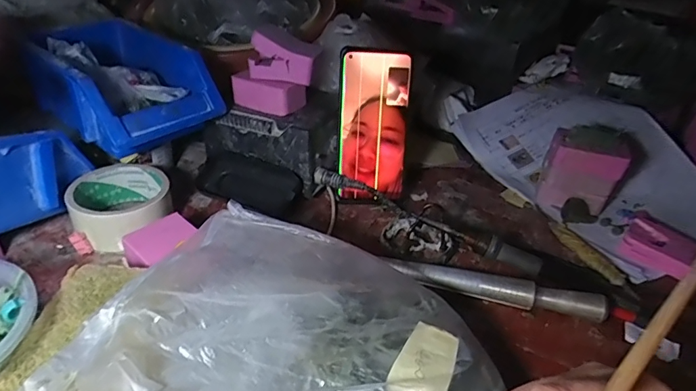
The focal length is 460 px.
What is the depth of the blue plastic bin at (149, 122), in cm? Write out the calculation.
Edges: (35, 95), (221, 95)
Real span across the view ≈ 18.7 cm
Apparent span = 221 − 35 = 186 px
Depth = focal length × real span / apparent span = 460 × 18.7 / 186 = 46.2 cm
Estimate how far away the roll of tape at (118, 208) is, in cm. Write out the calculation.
Edges: (64, 202), (172, 202)
Real span across the view ≈ 10.3 cm
Apparent span = 172 − 64 = 108 px
Depth = focal length × real span / apparent span = 460 × 10.3 / 108 = 43.9 cm
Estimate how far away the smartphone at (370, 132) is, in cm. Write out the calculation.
Edges: (378, 49), (367, 185)
Real span across the view ≈ 14.1 cm
Apparent span = √((378 − 367)² + (185 − 49)²) = 136 px
Depth = focal length × real span / apparent span = 460 × 14.1 / 136 = 47.7 cm
